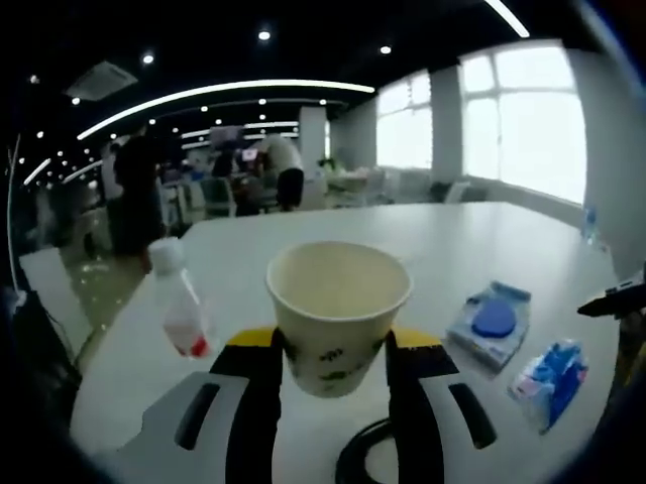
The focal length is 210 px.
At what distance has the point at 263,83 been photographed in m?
3.020

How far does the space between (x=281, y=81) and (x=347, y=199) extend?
2.560 metres

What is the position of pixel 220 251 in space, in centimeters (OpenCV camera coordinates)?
(-31.9, 4.2, 55.6)

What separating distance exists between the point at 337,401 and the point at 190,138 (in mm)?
6716

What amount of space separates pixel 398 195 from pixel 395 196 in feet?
0.172

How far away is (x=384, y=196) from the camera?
2633 millimetres

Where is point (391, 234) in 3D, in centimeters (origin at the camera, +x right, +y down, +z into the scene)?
(19.2, -0.8, 67.9)

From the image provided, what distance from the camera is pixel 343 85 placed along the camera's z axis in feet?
11.397

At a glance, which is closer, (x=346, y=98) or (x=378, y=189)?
(x=378, y=189)

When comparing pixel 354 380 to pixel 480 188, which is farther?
pixel 480 188

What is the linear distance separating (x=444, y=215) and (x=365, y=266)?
3.255ft

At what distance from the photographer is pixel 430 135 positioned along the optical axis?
9.584 feet

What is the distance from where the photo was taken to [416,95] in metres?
2.952

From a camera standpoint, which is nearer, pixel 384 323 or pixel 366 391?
pixel 384 323

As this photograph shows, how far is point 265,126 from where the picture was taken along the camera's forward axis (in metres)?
5.345

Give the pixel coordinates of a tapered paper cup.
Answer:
[338,313]

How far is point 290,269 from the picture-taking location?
0.105m

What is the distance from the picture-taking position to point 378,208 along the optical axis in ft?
3.485
